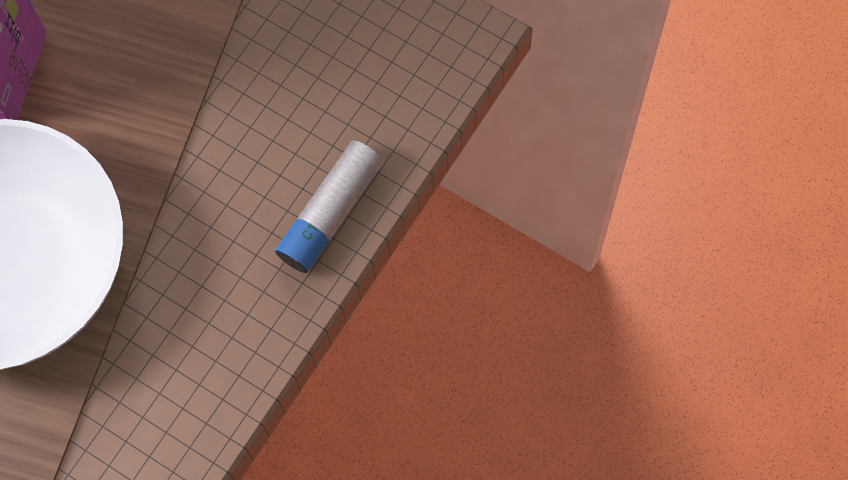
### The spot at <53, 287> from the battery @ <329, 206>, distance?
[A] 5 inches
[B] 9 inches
[A]

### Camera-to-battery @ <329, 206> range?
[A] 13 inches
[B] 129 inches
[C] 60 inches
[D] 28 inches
[D]

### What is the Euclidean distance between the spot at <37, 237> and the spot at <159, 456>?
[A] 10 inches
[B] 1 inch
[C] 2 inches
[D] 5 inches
[D]

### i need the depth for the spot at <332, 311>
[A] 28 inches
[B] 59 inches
[A]

